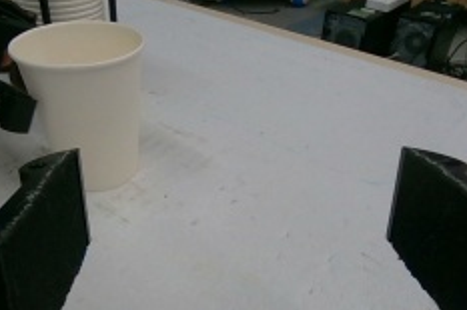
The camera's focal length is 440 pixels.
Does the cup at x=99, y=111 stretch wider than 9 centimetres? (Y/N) N
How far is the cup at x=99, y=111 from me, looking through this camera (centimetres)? roughly 24.7 centimetres
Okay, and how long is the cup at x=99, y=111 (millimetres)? roughly 105 millimetres
